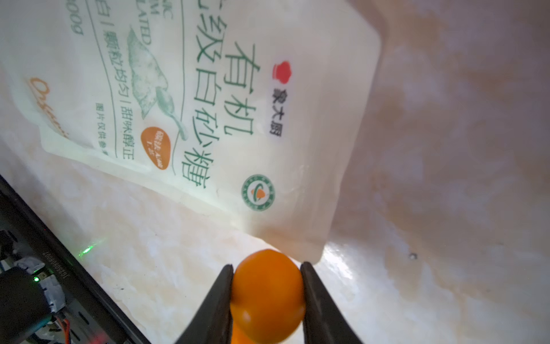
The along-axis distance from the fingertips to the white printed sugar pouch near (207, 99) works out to 0.044 meters.
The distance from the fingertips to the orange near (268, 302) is 0.021 meters.
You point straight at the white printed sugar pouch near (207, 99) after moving 0.031 meters to the left and 0.070 meters up.
